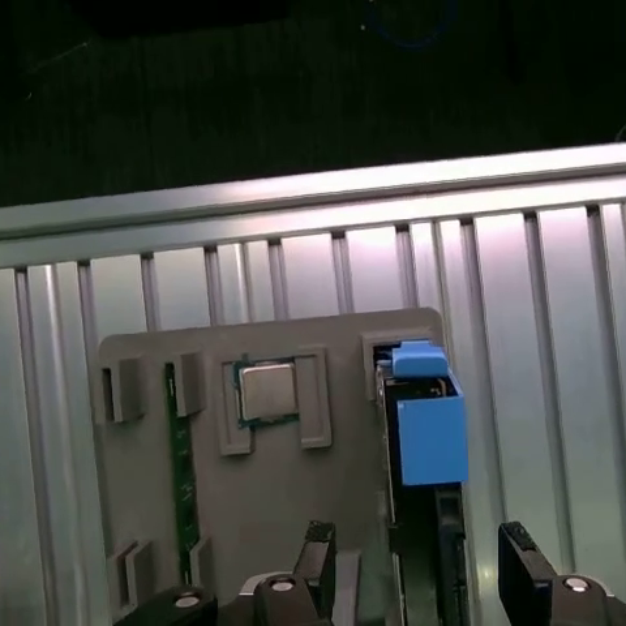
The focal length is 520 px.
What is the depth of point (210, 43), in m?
1.151
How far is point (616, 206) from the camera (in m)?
0.321
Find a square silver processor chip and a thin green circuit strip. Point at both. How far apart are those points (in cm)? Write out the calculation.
Square silver processor chip: at (268, 385), depth ≈ 29.9 cm
Thin green circuit strip: at (185, 514), depth ≈ 29.2 cm
Gap across the image ≈ 8.6 cm
Depth gap = 29.9 - 29.2 = 0.7 cm
Total distance = √(gap across the image² + depth gap²) = √(8.6² + 0.7²) = 8.6 cm
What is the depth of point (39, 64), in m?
1.147
